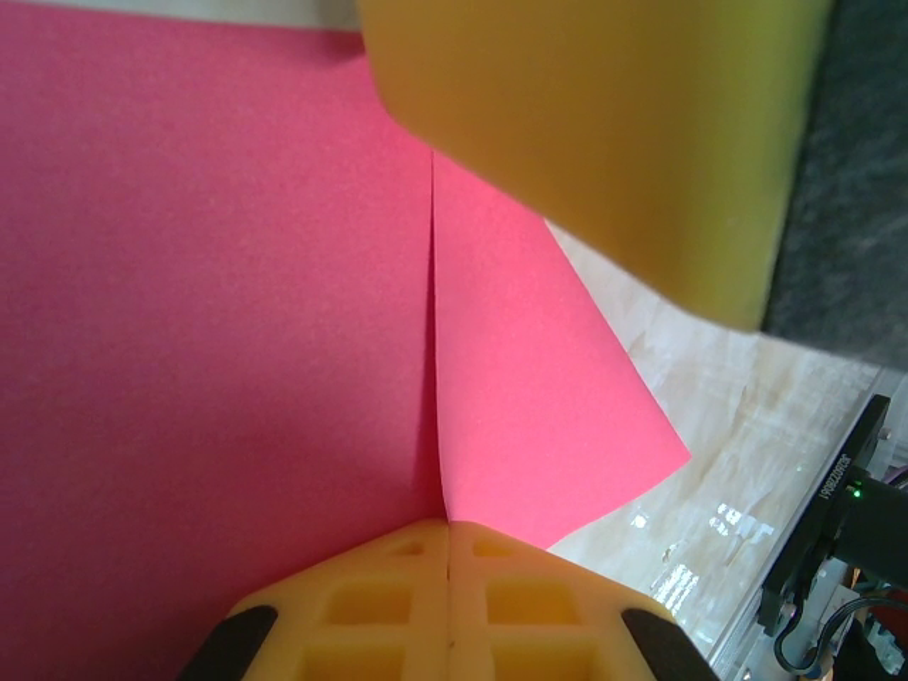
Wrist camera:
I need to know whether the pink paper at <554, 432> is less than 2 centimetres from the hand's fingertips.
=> No
